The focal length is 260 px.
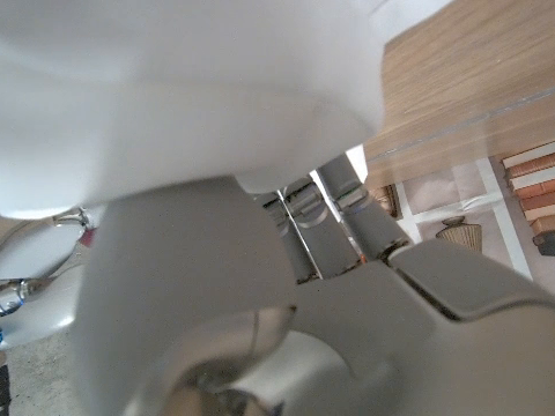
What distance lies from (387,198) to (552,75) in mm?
414

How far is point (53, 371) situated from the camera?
634mm

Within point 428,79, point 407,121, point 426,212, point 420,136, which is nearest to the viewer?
point 428,79

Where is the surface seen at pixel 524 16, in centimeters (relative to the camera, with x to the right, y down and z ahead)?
(13.0, -9.3, 14.3)

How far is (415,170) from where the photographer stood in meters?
0.49

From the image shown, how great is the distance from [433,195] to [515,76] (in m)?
0.38

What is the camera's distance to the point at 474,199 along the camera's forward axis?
1.635 feet

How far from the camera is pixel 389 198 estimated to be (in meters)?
0.61

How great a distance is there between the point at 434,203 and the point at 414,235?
0.242 ft

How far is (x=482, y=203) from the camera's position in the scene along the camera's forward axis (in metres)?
0.49

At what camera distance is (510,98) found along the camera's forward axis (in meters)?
0.24

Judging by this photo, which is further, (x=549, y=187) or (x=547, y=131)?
(x=549, y=187)

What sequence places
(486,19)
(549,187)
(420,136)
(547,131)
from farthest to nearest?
(549,187), (547,131), (420,136), (486,19)

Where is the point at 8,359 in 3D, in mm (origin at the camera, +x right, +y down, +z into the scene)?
(-652, 339, 594)

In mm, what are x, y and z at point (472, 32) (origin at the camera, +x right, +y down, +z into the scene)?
(107, -89, 148)

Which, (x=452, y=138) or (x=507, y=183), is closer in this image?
(x=452, y=138)

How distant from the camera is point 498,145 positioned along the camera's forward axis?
0.41 metres

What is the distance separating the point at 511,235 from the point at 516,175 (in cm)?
9.6

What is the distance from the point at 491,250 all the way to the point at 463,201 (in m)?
0.09

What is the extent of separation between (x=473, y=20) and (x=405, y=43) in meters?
0.03

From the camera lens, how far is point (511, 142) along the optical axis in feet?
1.34

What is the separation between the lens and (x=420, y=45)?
149mm

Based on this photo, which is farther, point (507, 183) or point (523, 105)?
point (507, 183)
